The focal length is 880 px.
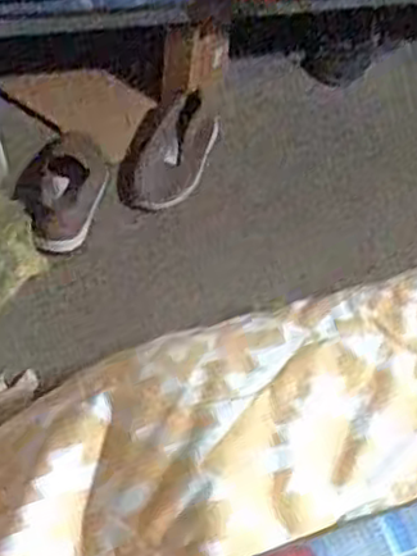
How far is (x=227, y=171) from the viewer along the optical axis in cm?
139.7

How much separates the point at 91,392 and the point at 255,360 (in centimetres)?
9.7

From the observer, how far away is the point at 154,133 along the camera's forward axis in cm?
141.1

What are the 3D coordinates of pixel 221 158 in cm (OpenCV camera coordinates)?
(1.9, -18.6, 140.2)

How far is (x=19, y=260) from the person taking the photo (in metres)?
1.188

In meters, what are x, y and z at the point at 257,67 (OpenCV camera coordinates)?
(0.077, -0.337, 1.453)

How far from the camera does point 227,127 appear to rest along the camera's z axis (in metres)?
1.399

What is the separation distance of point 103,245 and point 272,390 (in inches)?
30.99

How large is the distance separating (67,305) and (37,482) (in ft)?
2.354

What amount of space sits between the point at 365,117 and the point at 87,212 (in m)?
0.658

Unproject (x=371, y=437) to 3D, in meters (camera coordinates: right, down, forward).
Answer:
(0.086, 0.085, 0.460)

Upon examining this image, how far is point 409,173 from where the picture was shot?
5.719 feet

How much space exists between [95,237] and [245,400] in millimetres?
801

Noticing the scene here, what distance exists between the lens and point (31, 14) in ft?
4.003

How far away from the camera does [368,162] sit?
5.696 feet

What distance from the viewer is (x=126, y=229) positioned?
48.63 inches

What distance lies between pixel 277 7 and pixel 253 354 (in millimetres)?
942

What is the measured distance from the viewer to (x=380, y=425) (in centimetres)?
46.5
